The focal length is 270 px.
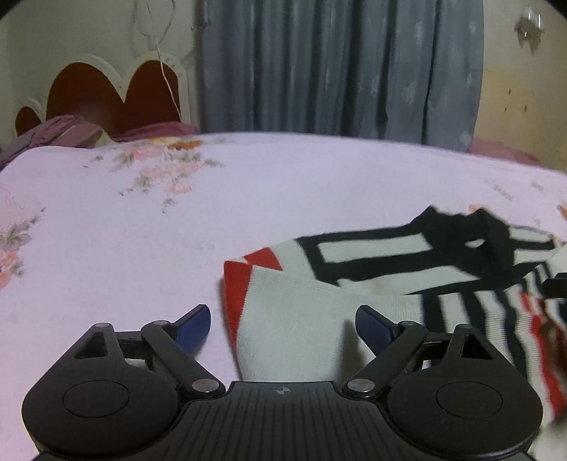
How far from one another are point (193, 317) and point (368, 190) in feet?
0.749

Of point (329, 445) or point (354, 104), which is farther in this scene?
point (354, 104)

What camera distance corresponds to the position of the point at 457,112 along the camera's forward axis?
114.6 centimetres

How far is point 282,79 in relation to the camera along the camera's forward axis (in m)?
1.146

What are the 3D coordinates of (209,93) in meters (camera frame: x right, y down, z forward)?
(-0.392, -0.781, 1.155)

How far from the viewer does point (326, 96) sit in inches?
48.14

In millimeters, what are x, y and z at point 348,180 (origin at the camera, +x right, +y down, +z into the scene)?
(71, -76, 292)

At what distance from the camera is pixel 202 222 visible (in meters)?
0.223

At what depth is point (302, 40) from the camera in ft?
3.326

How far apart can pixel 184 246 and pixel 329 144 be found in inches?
10.64

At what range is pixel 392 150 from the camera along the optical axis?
384 millimetres

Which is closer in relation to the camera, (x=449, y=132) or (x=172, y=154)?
(x=172, y=154)

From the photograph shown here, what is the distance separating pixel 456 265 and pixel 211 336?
0.653 ft

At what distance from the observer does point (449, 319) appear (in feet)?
0.494

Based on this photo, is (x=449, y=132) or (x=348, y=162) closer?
(x=348, y=162)

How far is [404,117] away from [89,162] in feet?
4.621

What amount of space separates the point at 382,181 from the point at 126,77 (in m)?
1.472

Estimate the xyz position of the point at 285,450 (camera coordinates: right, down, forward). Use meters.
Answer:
(0.000, 0.040, 0.042)

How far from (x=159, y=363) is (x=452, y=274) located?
0.690 ft

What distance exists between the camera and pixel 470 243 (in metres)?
0.218

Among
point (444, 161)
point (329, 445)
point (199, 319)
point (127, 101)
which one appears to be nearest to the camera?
point (329, 445)

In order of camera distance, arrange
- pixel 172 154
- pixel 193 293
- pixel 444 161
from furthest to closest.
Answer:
pixel 444 161 > pixel 172 154 > pixel 193 293

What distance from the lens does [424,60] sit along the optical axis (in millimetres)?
1006
